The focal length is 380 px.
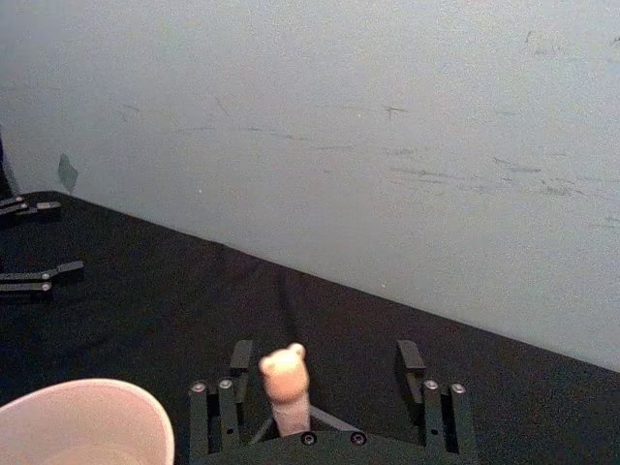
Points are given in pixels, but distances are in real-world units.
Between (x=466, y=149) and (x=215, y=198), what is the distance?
340 millimetres

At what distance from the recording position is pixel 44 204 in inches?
13.32

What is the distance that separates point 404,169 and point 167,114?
1.119 ft

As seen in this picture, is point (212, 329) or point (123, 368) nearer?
point (123, 368)

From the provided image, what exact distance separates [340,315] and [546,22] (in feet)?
1.07

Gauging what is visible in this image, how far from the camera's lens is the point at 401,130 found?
38.5 centimetres

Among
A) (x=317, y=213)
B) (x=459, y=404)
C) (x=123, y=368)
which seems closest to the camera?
(x=459, y=404)

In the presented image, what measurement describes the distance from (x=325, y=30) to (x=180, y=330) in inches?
13.57

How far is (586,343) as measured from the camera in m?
0.38

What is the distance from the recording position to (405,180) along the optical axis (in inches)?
15.86

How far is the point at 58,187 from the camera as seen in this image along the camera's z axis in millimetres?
749

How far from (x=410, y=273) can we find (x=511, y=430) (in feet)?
0.60

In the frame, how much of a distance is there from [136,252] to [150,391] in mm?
263

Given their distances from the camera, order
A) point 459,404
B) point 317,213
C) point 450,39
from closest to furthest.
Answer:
point 459,404
point 450,39
point 317,213

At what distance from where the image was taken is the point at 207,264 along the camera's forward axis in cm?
51.8

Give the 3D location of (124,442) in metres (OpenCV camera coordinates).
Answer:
(-0.123, 0.141, 0.254)

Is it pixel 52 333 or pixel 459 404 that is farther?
pixel 52 333

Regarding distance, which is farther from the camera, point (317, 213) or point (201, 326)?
point (317, 213)

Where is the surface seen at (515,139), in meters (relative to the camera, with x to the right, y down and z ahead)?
(0.187, -0.083, 0.339)

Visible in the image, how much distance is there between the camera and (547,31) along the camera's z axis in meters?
0.30

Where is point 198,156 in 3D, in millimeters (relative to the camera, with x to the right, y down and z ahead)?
(-153, -107, 533)

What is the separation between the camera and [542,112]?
32.2 cm

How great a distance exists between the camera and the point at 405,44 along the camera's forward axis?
1.158 ft
